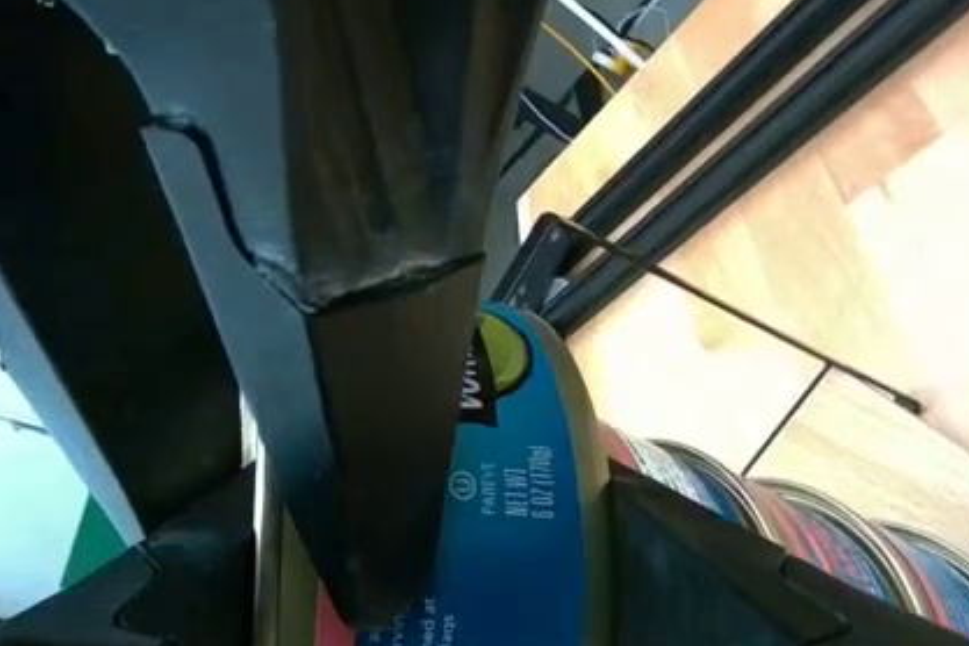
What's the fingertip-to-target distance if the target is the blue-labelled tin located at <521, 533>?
2.3 centimetres

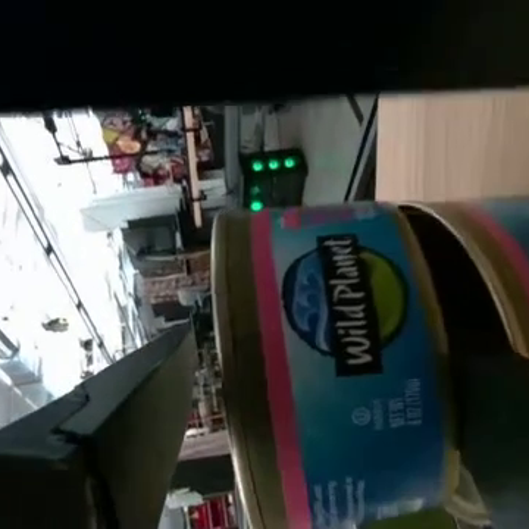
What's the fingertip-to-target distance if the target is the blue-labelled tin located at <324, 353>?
1.3 centimetres

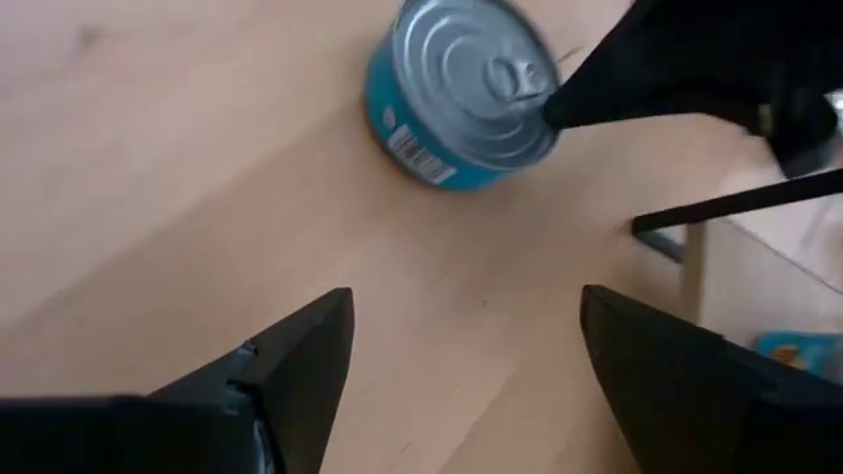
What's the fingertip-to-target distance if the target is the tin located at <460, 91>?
10.0 centimetres

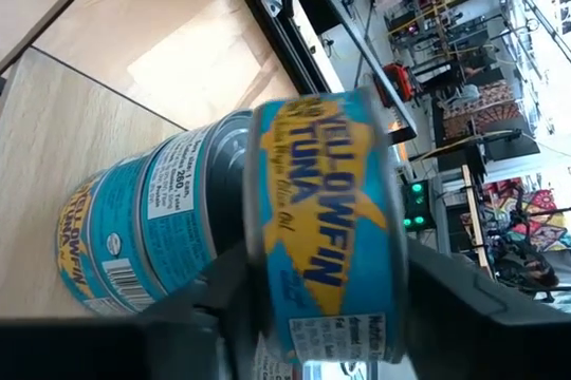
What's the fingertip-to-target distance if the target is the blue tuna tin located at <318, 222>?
3.4 centimetres

